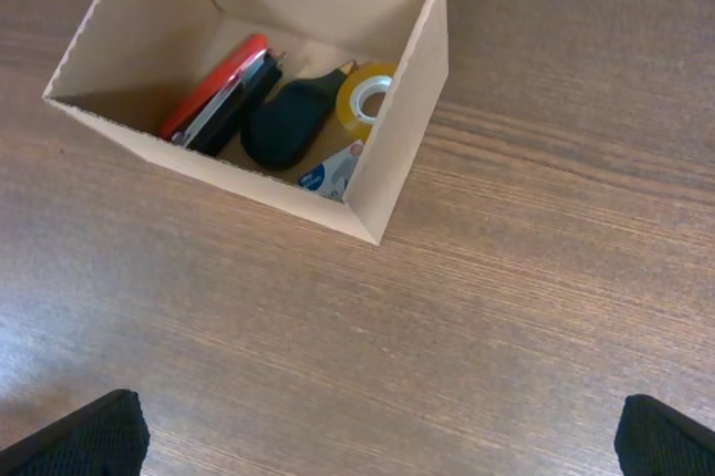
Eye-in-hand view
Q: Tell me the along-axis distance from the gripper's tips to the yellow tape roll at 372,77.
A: 0.284 m.
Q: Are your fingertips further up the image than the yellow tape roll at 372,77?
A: No.
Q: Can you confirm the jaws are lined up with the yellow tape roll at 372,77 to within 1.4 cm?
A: No.
